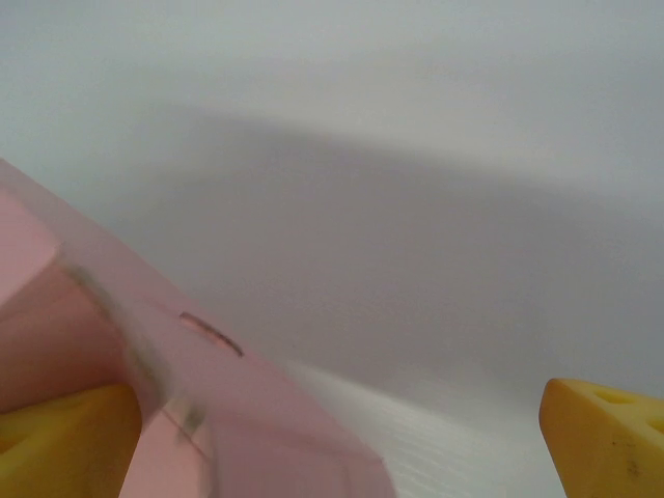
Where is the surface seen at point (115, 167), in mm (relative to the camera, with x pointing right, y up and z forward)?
(-171, 63, 314)

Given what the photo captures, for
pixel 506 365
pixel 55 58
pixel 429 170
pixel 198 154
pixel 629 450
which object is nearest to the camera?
pixel 629 450

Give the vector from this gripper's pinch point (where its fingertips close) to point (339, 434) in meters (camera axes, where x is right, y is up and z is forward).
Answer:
(0.002, -0.055, 0.102)

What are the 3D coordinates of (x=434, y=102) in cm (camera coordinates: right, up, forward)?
(6.4, 9.4, 25.9)

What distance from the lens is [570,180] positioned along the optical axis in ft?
0.708

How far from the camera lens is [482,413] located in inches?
7.26

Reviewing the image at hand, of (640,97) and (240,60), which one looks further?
(240,60)

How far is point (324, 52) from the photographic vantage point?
0.303 metres

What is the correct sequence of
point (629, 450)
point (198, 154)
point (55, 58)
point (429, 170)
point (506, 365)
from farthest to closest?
point (55, 58)
point (198, 154)
point (429, 170)
point (506, 365)
point (629, 450)

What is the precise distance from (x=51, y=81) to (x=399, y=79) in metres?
0.340

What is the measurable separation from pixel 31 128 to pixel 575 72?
437mm

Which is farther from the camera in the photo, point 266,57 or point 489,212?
point 266,57

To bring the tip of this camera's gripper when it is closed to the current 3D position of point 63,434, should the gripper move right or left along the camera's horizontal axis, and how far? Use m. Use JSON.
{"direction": "left", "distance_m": 0.048}

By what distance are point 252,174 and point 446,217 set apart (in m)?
0.132

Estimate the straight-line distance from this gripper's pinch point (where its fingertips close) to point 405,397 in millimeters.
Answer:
113

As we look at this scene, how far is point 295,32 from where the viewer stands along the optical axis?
32.0 centimetres

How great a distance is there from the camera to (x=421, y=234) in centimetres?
22.6

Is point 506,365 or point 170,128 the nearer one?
point 506,365

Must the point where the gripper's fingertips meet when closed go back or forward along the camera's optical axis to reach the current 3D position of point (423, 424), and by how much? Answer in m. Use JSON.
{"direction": "forward", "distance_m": 0.095}

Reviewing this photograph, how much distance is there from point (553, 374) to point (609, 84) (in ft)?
0.557

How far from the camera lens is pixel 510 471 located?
17.3 centimetres

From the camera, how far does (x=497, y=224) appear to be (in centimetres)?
21.7

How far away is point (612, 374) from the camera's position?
17.7 cm

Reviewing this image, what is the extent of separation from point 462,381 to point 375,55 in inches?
8.85

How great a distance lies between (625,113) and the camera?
222mm

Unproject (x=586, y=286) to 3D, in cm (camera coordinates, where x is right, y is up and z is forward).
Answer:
(12.1, -1.9, 19.3)
